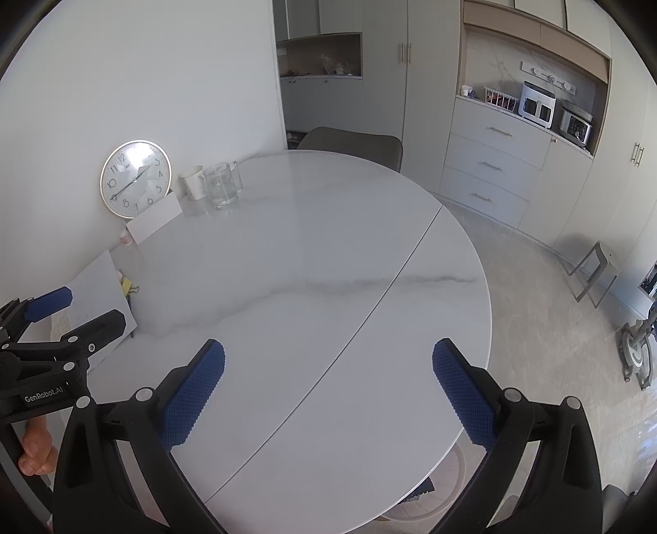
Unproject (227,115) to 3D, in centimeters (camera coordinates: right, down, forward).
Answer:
(-38.6, -59.8, 78.8)

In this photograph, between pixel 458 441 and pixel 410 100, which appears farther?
pixel 410 100

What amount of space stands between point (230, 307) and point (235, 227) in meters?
0.26

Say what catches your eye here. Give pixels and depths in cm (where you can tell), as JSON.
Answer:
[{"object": "light stone floor", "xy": [534, 295], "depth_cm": 129.7}, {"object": "bin", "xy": [430, 489]}]

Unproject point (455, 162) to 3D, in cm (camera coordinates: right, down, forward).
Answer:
(102.1, -87.1, 170.9)

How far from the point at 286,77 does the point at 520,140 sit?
2.22 m

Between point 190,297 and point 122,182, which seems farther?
point 122,182

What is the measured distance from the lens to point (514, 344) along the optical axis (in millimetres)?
1096

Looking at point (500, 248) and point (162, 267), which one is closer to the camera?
point (162, 267)

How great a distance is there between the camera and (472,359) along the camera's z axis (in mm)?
370

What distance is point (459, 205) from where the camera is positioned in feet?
6.34

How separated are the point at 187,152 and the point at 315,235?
594mm

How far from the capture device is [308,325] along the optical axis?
439 mm

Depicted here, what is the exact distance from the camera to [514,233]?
67.26 inches

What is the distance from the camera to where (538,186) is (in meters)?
1.34

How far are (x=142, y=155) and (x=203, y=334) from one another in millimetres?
605

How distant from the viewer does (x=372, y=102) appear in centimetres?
178.0

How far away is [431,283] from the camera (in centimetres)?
48.8
